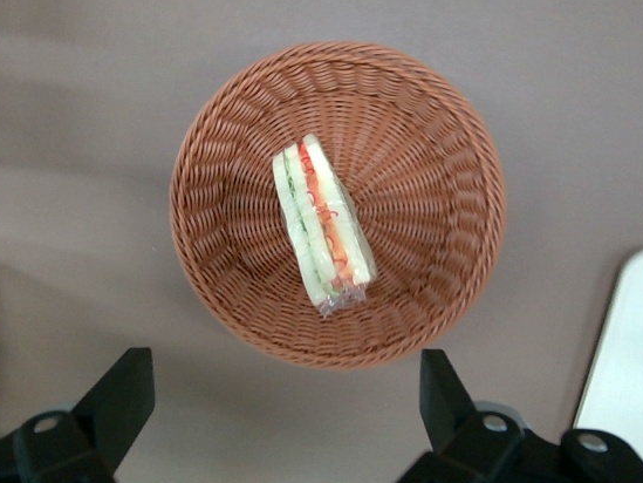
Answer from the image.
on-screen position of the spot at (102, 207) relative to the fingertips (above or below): Above.
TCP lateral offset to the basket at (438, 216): Right by 124 mm.
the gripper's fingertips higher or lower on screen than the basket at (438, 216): Lower.
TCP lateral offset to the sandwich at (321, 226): Right by 11 mm.
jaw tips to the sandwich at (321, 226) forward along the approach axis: 195 mm.
